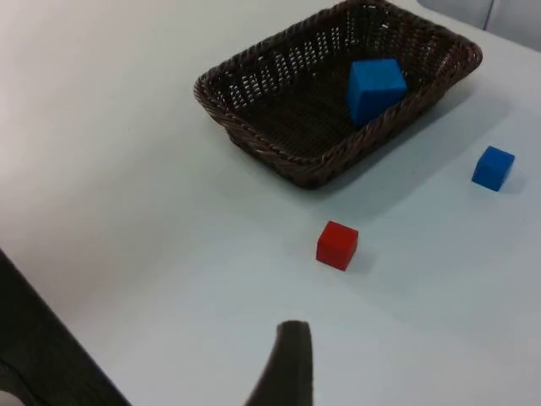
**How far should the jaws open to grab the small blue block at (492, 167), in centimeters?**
3.1 centimeters

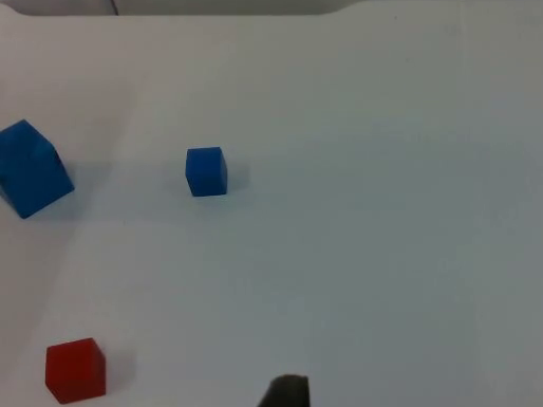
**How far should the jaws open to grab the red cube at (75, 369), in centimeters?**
3.9 centimeters

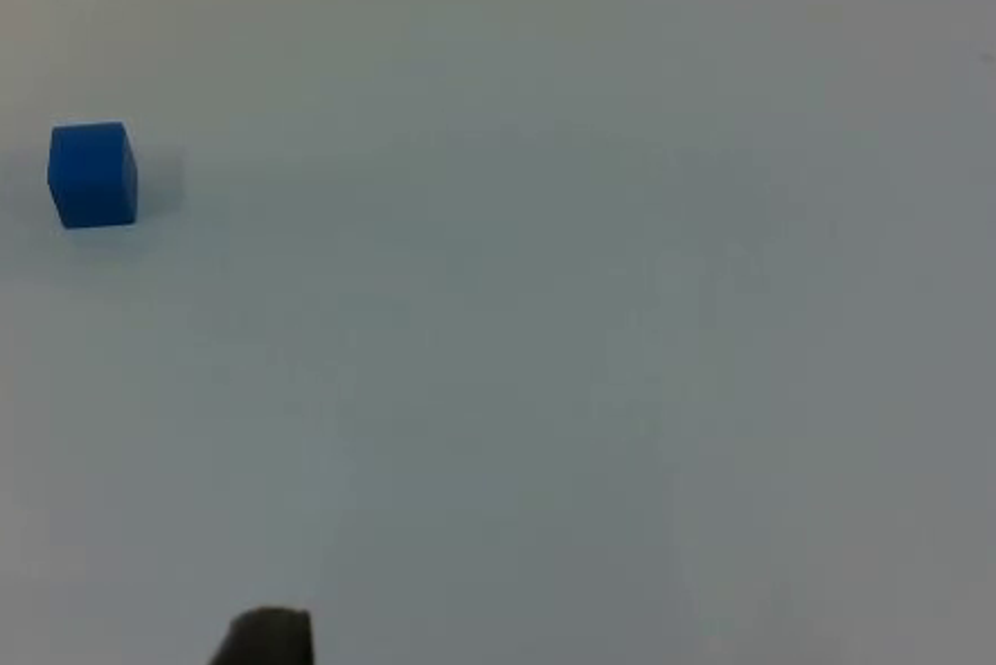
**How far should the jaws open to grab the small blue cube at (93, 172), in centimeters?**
3.4 centimeters

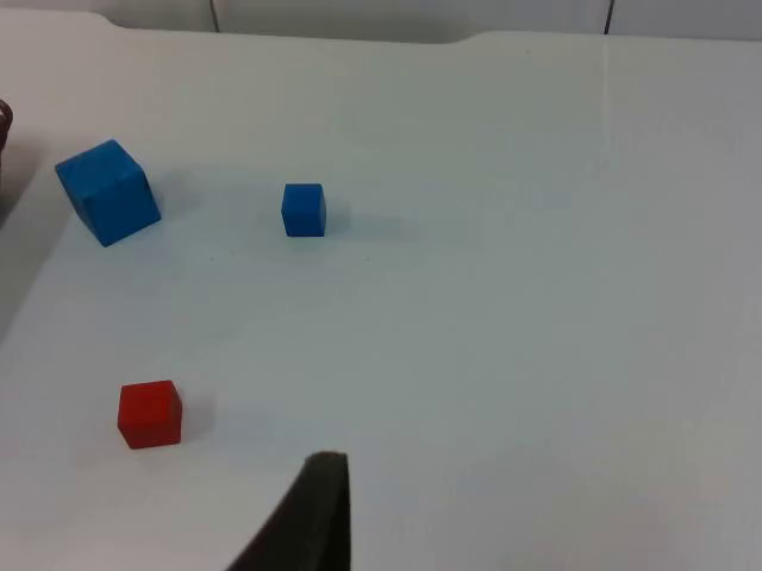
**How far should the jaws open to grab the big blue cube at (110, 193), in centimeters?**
5.6 centimeters

